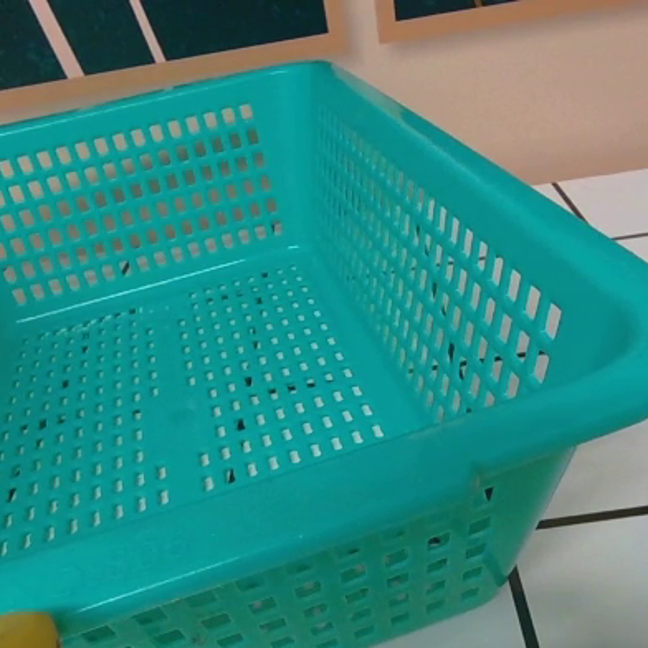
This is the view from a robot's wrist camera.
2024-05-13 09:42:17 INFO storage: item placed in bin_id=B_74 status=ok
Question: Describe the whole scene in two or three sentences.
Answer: An empty teal plastic basket with rows of small holes sits on a white tiled surface with dark grout lines. Behind it is a pale peach wall with dark, light-framed panels along the top of the view. A bit of something yellow shows at the bottom left corner.

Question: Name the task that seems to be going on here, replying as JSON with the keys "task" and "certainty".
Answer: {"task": "unclear, possibly reaching into or handling an empty container", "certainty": "low"}

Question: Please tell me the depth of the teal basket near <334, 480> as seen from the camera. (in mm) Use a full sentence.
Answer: The photo places the teal basket near <334, 480> at a depth of 111 mm.

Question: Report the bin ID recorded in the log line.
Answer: The bin ID recorded in the log is B_74.

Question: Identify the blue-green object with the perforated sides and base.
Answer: A plastic basket

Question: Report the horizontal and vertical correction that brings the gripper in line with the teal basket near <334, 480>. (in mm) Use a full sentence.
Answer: To point right at the teal basket near <334, 480>, I need to shift 8 mm to the left and 11 mm up.

